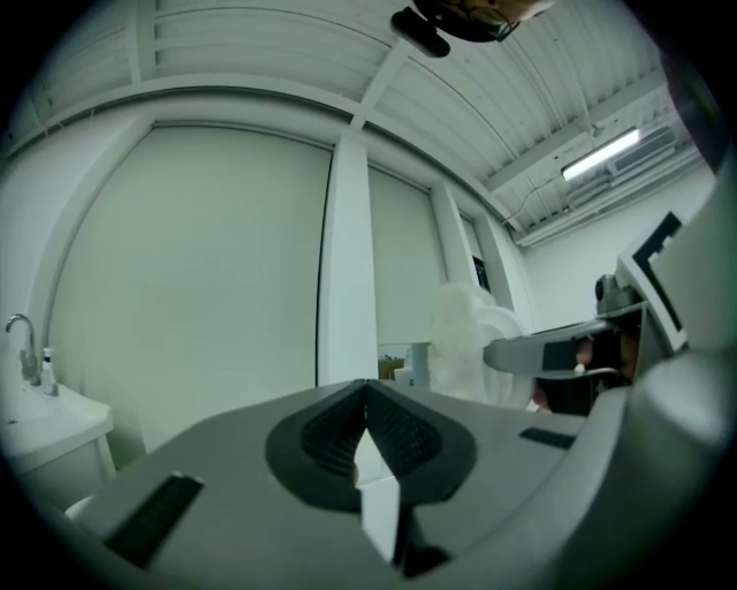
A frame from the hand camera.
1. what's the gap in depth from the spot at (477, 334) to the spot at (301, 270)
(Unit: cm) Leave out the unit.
71.2
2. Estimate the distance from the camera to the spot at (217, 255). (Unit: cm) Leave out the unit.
65.6
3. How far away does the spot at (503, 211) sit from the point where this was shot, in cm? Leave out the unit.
175.9
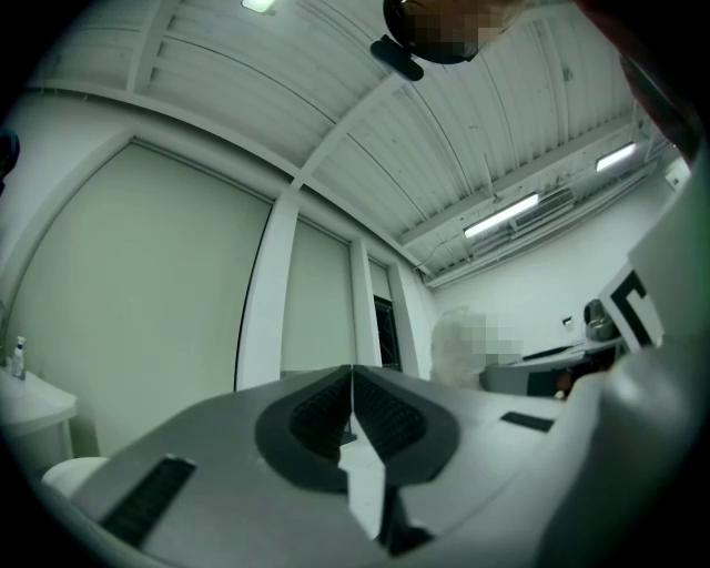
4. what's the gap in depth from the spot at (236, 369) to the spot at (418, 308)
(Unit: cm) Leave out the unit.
156.7
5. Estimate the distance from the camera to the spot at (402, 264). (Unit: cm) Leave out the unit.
248.7
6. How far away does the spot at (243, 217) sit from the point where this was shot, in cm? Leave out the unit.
115.6
